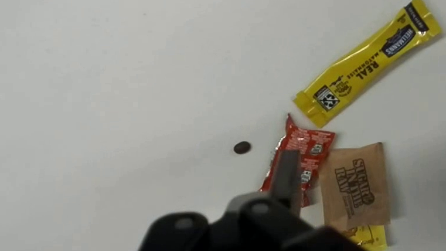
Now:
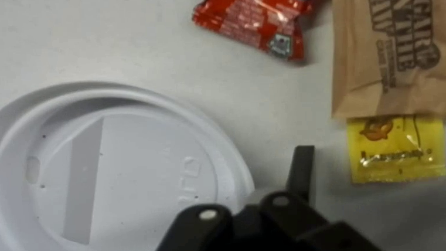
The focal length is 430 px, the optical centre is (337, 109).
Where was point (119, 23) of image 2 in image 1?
[224, 199]
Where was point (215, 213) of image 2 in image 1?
on the gripper
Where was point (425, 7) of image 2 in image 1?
[363, 178]
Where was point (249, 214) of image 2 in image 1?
on the gripper
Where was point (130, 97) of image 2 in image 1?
hidden
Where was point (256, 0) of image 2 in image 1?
hidden
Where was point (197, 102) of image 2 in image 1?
hidden
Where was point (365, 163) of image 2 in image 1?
hidden
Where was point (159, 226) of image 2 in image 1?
out of view
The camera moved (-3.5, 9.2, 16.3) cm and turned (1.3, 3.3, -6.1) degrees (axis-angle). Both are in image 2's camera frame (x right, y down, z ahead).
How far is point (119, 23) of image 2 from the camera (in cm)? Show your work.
Match in image 1: (224, 199)
Lens distortion: small
Corrected for the turn = (224, 199) rotated by (-1.3, -3.3, 6.1) degrees = (187, 197)
Shift in y = 197 − 23 = 174 px
Pixels from centre = 197 − 109 = 88 px
Depth = (focal length × move down − pixels from centre × move ahead) ÷ shift = (430 × 9.2 − 88 × 16.3) ÷ 174 = (3956 − 1434.4) ÷ 174 = 2521.6 ÷ 174 = 14.5 cm
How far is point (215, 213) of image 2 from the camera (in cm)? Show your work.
Match in image 1: it moves with the camera, so can't triangulate
Estimated depth ≈ 11.1 cm
